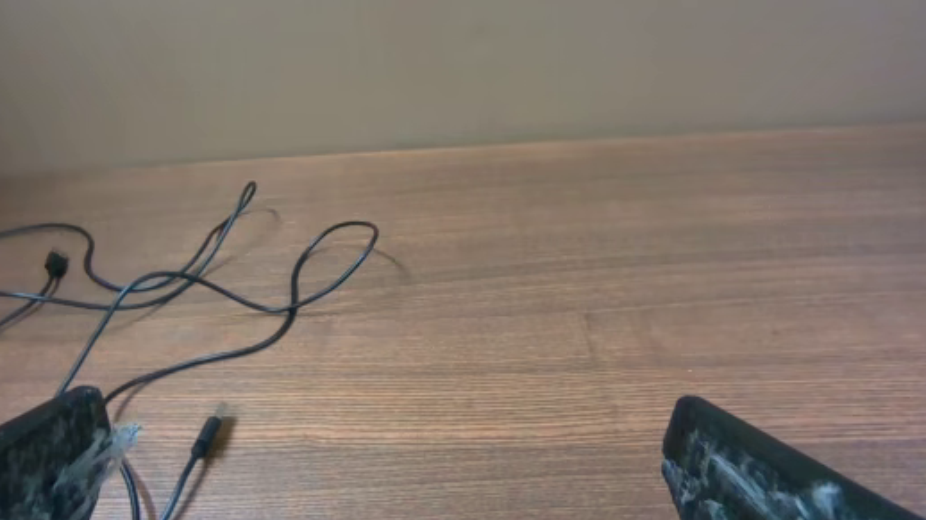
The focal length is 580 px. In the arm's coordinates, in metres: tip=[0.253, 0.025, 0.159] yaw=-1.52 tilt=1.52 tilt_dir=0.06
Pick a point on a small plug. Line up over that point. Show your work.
Small plug: at (210, 429)
Going straight down, the gripper lands: below the image
Offset right in the image ≈ -0.117 m
Offset up in the image ≈ 0.149 m
Image right, in the arm's axes = (cos(yaw), sin(yaw)) = (cos(-1.52), sin(-1.52)) = (0.051, -0.999)
Image up, in the arm's axes = (-sin(yaw), cos(yaw)) = (0.999, 0.051)
Move = offset right * image right + offset up * image up = -0.117 * (0.051, -0.999) + 0.149 * (0.999, 0.051) = (0.143, 0.124) m
New position = tip + move = (0.253, 0.025) + (0.143, 0.124) = (0.396, 0.149) m
Distance to move = sqrt(0.143^2 + 0.124^2) = 0.189 m
Already lined up (within 0.02 m)? 0.189 >= 0.02, so no
